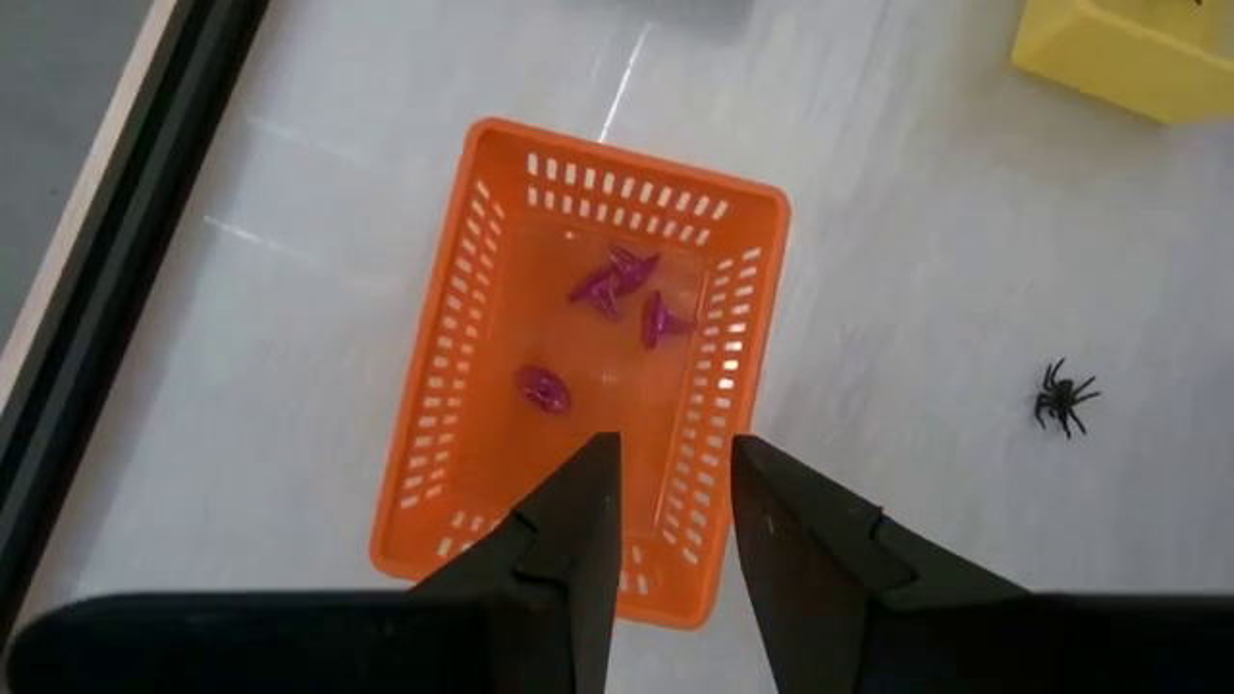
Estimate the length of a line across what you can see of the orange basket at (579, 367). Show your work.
True size ≈ 11.4 cm
Edge pixels: (415, 341), (753, 409)
Apparent size = √((753 − 415)² + (409 − 341)²) = 345 px
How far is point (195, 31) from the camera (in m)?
0.245
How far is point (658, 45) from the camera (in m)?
0.275
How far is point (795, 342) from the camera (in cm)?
27.3
